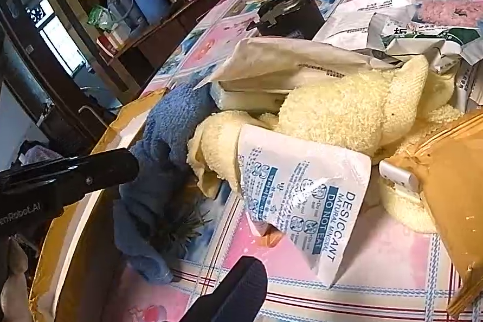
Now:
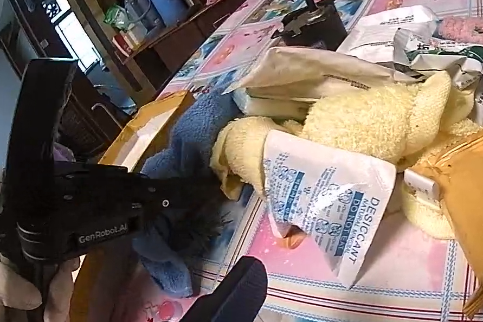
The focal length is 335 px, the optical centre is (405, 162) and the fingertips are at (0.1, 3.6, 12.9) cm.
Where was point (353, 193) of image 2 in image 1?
[327, 188]
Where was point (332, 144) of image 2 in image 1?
[305, 137]
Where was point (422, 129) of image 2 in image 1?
[398, 117]
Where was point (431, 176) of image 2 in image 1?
[409, 167]
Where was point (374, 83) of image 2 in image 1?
[350, 71]
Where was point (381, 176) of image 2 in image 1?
[356, 169]
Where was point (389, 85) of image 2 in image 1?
[363, 73]
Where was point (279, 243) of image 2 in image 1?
[258, 242]
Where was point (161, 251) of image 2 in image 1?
[146, 252]
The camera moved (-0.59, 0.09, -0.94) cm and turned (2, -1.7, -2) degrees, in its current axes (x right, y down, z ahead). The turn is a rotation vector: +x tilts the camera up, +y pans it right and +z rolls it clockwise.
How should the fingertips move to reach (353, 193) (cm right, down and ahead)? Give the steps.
Same point in image 1: (327, 188)
Lens distortion: small
With the camera's turn undone = (327, 188) rotated by (-2, 1.7, 2) degrees = (336, 197)
Disparity in x = 336 - 353 = -17 px
Pixels from centre = 336 - 405 = -69 px
Depth = (focal length × move right - pixels from centre × move ahead) / disparity = (335 × (-0.59) - (-69) × (-0.94)) / (-17) = (-197.65 - 64.86) / (-17) = -262.51 / (-17) = 15.4 cm
Right of the camera = (x - centre x) × depth / focal length = (353 - 405) × 15.4 / 335 = -2.4 cm
Down from the camera = (y - centre y) × depth / focal length = (193 - 162) × 15.4 / 335 = 1.4 cm
From the fingertips = (right, down, depth) - fingertips = (-2.4, 1.4, 15.4) - (0.1, 3.6, 12.9) = (-2.5, -2.2, 2.5) cm
Would closing now pinch that exact spot? no
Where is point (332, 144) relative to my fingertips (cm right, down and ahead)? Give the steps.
Same point in image 1: (305, 137)
Lens distortion: too large to triangulate
Depth by eye ≈ 17.6 cm
Right of the camera = (x - centre x) × depth / focal length = (332 - 405) × 17.6 / 335 = -3.8 cm
Down from the camera = (y - centre y) × depth / focal length = (144 - 162) × 17.6 / 335 = -0.9 cm
From the fingertips = (right, down, depth) - fingertips = (-3.8, -0.9, 17.6) - (0.1, 3.6, 12.9) = (-3.9, -4.5, 4.7) cm
Would closing now pinch that exact spot? no
